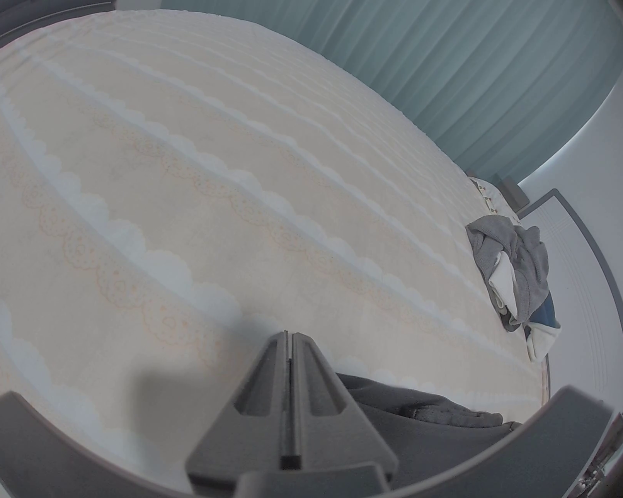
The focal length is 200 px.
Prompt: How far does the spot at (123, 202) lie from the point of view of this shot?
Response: Its depth is about 7.9 cm.

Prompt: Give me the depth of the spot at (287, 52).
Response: I'd estimate 44.7 cm.

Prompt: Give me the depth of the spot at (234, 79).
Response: Around 19.6 cm.

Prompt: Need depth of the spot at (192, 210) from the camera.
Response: The camera is 10.0 cm from the spot at (192, 210).

